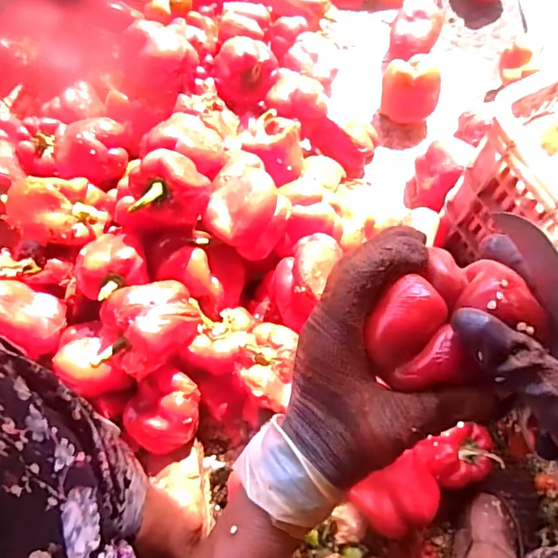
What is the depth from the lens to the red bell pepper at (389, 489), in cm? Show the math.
Opposite edges: (367, 523), (433, 476)
Physical size parallel to the image plane: about 9.3 cm
Apparent size = sqrt((433 - 367)^2 + (523 - 476)^2) = 81 px
Focal length: about 510 px
Distance = focal length * physical size / apparent size = 510 * 9.3 / 81 = 58.6 cm
